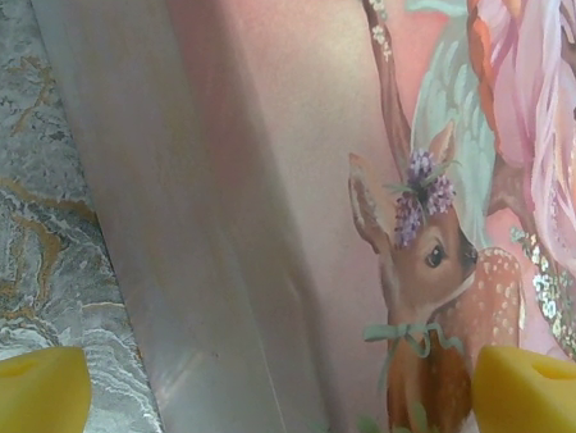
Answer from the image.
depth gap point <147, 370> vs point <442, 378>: 0.054m.
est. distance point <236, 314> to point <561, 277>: 0.081m.
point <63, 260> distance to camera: 0.130m.
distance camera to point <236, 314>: 0.084m.
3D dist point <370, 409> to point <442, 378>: 0.018m.
